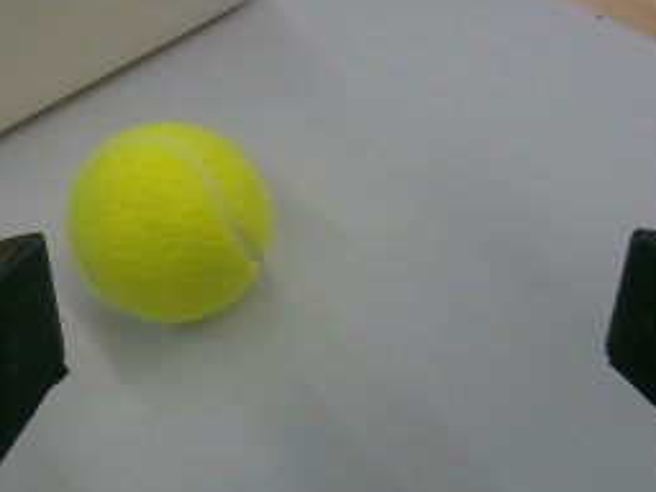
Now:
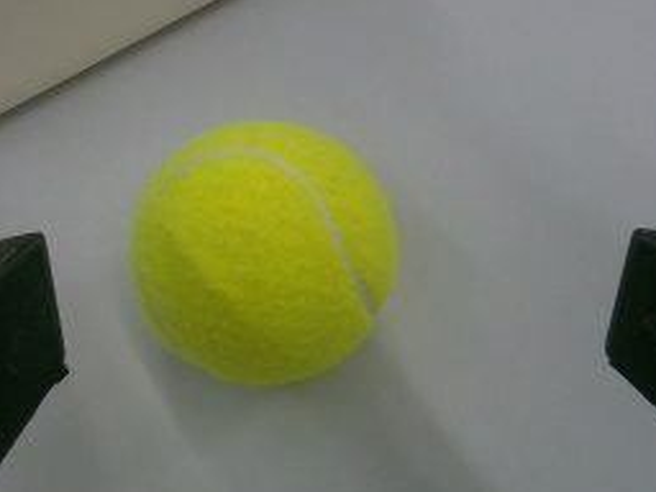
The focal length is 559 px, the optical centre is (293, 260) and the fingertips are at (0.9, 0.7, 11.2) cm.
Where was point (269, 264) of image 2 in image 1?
[164, 210]
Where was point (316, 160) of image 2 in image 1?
[198, 141]
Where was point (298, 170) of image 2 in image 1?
[185, 148]
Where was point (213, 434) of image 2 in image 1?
[144, 378]
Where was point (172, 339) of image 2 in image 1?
[100, 282]
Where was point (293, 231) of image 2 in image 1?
[180, 188]
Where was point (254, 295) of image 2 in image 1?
[155, 234]
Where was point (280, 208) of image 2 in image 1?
[170, 172]
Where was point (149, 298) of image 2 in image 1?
[80, 251]
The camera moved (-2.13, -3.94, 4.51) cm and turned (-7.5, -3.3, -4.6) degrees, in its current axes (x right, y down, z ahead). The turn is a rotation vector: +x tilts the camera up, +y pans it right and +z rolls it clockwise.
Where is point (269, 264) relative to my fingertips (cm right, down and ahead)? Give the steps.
Match in image 1: (164, 210)
Lens distortion: small
With the camera's turn undone = (164, 210) rotated by (7.5, 3.3, 4.6) degrees = (203, 127)
Shift in y = 127 − 264 = -137 px
Pixels from centre = 127 − 260 = -133 px
Depth = (focal length × move down − pixels from centre × move ahead) ÷ shift = (559 × (-3.94) − (-133) × 4.51) ÷ (-137) = (-2202.46 − (-599.83)) ÷ (-137) = -1602.63 ÷ (-137) = 11.7 cm
Right of the camera = (x − centre x) × depth ÷ focal length = (269 − 293) × 11.7 ÷ 559 = -0.5 cm
Down from the camera = (y − centre y) × depth ÷ focal length = (264 − 260) × 11.7 ÷ 559 = 0.1 cm
From the fingertips = (right, down, depth) − fingertips = (-0.5, 0.1, 11.7) − (0.9, 0.7, 11.2) = (-1.4, -0.6, 0.5) cm
Between the fingers? maybe
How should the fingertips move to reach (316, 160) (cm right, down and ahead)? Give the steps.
Match in image 1: (198, 141)
Lens distortion: small
With the camera's turn undone = (198, 141) rotated by (7.5, 3.3, 4.6) degrees = (241, 57)
Shift in y = 57 − 160 = -103 px
Pixels from centre = 57 − 260 = -203 px
Depth = (focal length × move down − pixels from centre × move ahead) ÷ shift = (559 × (-3.94) − (-203) × 4.51) ÷ (-103) = (-2202.46 − (-915.53)) ÷ (-103) = -1286.93 ÷ (-103) = 12.5 cm
Right of the camera = (x − centre x) × depth ÷ focal length = (316 − 293) × 12.5 ÷ 559 = 0.5 cm
Down from the camera = (y − centre y) × depth ÷ focal length = (160 − 260) × 12.5 ÷ 559 = -2.2 cm
From the fingertips = (right, down, depth) − fingertips = (0.5, -2.2, 12.5) − (0.9, 0.7, 11.2) = (-0.4, -2.9, 1.3) cm
Between the fingers? no
